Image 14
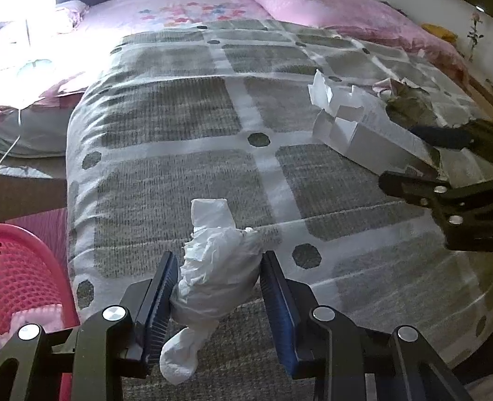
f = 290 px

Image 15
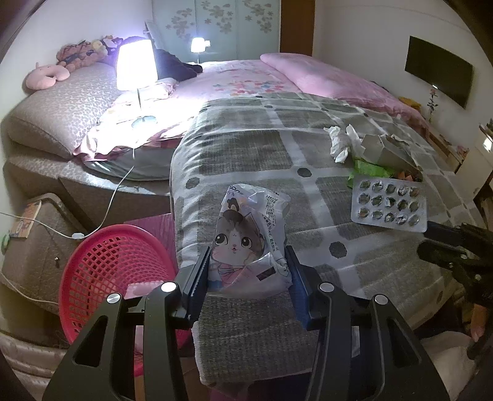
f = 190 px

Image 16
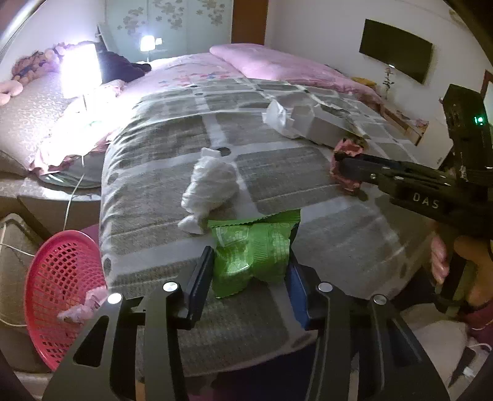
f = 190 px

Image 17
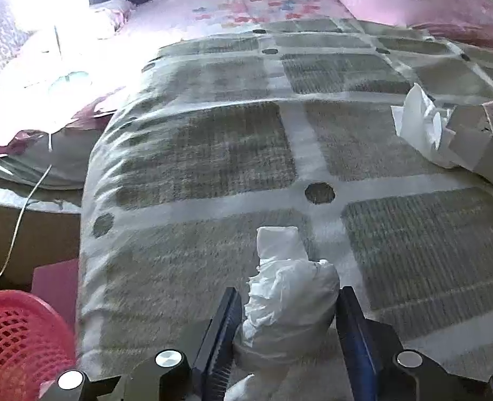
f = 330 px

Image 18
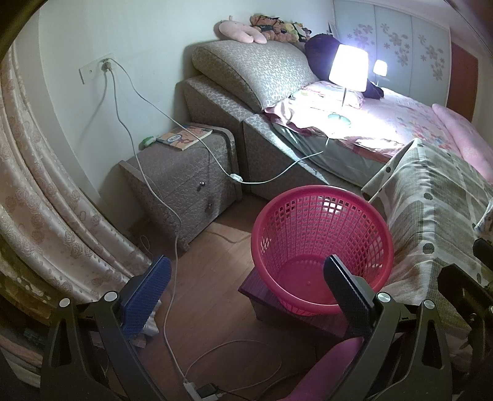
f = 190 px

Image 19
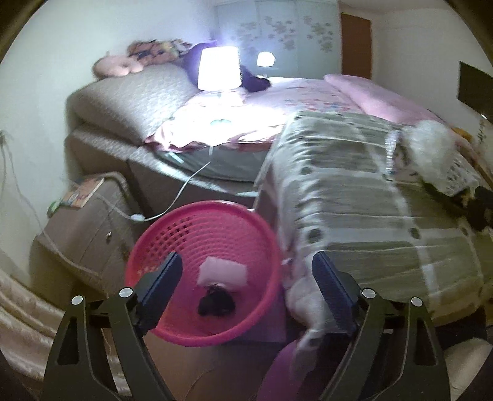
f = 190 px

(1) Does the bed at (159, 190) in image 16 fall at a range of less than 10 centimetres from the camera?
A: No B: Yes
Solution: A
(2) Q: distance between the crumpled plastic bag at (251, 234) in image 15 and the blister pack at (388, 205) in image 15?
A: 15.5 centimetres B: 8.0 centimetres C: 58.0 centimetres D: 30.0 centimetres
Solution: A
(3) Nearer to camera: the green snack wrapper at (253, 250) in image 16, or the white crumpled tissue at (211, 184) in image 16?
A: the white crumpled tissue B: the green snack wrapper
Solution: B
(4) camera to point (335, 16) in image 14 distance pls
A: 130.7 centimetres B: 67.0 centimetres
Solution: B
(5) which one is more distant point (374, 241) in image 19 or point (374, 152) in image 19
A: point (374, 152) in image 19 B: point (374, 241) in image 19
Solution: A
